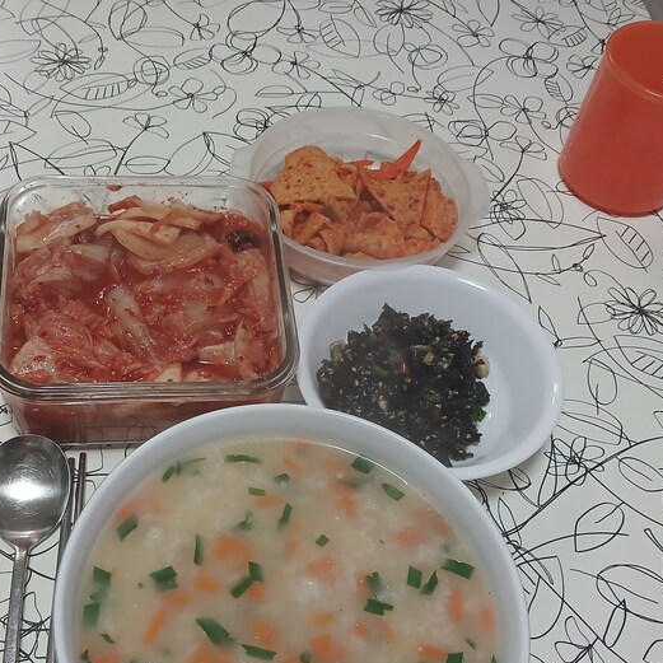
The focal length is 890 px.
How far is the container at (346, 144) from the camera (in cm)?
55.6
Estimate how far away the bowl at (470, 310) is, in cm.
48.2
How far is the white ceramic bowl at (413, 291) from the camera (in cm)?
48.2
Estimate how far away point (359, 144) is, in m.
0.538
